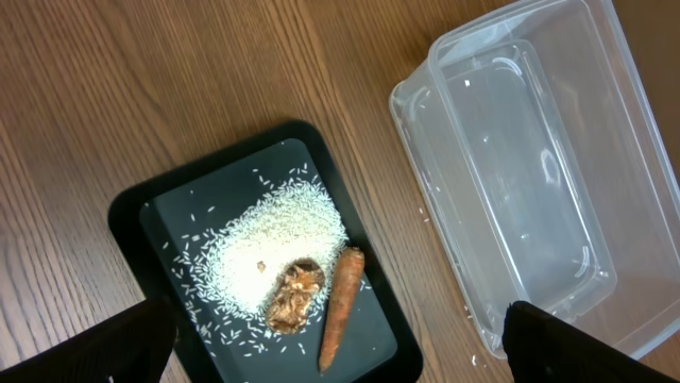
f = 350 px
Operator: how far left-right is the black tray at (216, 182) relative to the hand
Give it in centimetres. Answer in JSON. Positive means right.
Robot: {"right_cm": -11.7}
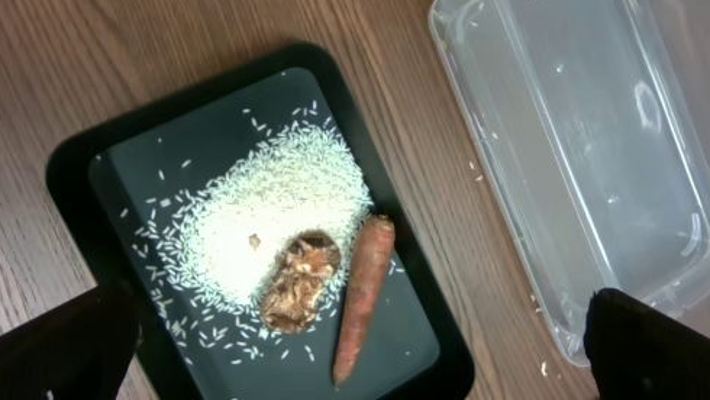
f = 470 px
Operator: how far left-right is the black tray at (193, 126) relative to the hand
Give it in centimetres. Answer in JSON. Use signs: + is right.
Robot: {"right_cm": -11.7}
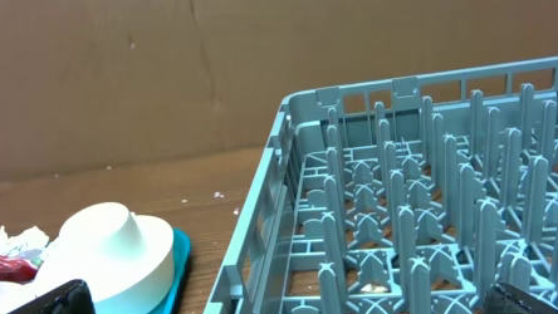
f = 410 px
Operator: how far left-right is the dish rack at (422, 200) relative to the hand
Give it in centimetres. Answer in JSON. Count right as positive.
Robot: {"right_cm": 13.5}
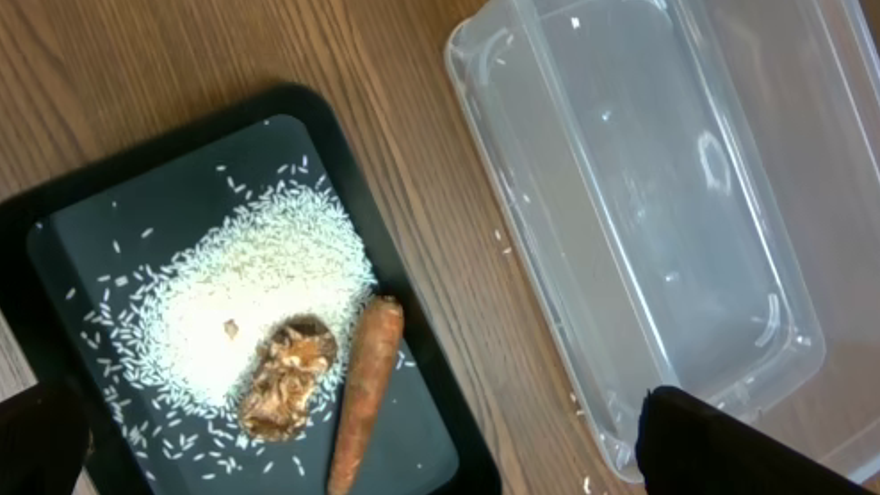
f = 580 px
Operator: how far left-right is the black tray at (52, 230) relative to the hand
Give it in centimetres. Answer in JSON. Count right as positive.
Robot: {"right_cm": -16.9}
